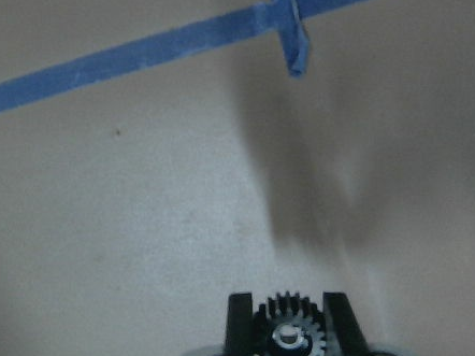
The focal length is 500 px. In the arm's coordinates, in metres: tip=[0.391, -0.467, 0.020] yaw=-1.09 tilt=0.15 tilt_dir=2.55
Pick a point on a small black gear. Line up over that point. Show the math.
Small black gear: at (289, 322)
Going straight down, the gripper lands at: (287, 324)
Error right in the picture ≈ 0.001 m
Error up in the picture ≈ 0.004 m
Picture right, in the arm's axes = (cos(yaw), sin(yaw)) = (cos(-1.09), sin(-1.09)) = (0.462, -0.887)
Picture up, in the arm's axes = (-sin(yaw), cos(yaw)) = (0.887, 0.462)
Move = error right × picture right + error up × picture up = 0.001 × (0.462, -0.887) + 0.004 × (0.887, 0.462) = (0.004, 0.001) m
Target = tip + move = (0.391, -0.467) + (0.004, 0.001) = (0.395, -0.466) m
Length of the move = √(0.004² + 0.001²) = 0.004 m
Already lined up (within 0.02 m)? 0.004 < 0.02, so yes
